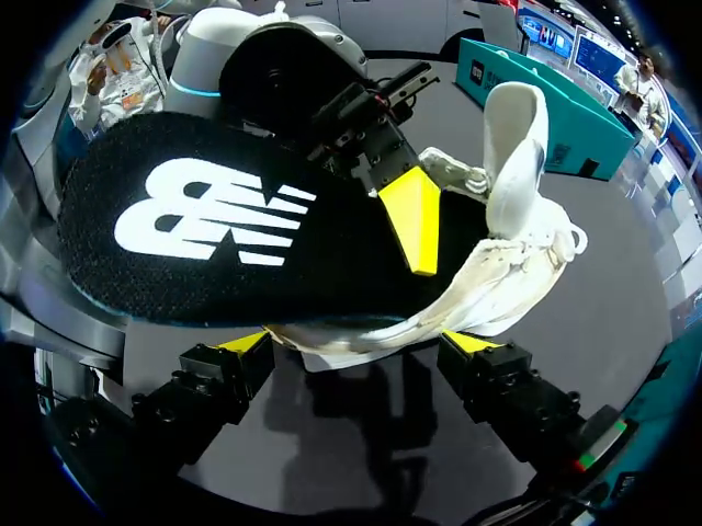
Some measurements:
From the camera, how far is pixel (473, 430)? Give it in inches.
5.1 inches
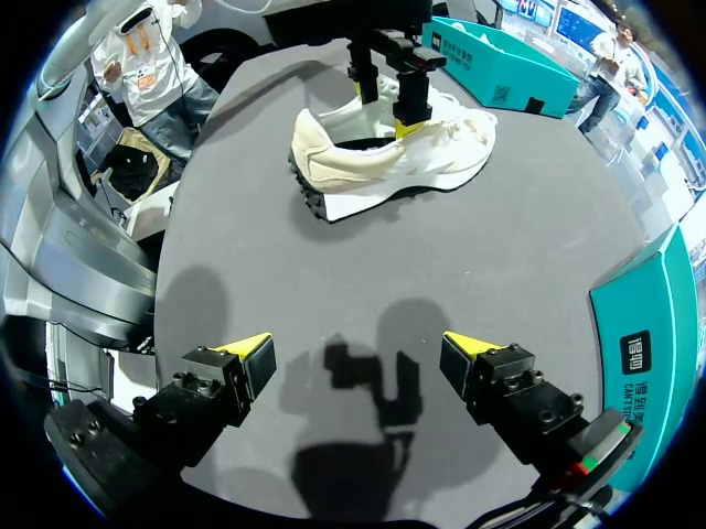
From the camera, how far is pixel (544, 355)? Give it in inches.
7.3 inches
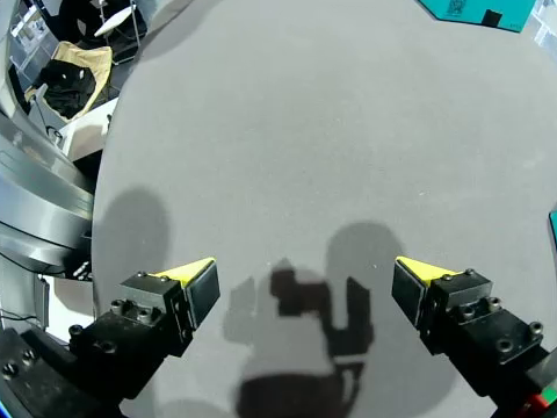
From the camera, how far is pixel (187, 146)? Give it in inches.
11.1 inches
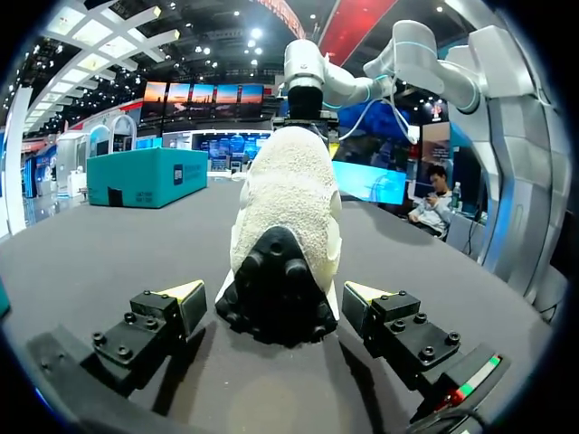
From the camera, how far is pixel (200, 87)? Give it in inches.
170.8 inches
